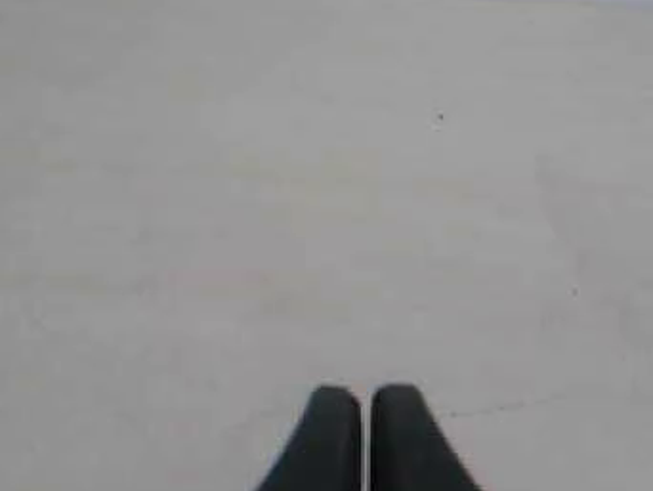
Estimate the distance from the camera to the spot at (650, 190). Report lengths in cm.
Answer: ~49.2 cm
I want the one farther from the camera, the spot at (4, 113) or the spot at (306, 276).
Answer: the spot at (4, 113)
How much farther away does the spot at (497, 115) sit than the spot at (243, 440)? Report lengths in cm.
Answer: ~20.3 cm
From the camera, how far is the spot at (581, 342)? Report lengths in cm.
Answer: ~39.5 cm
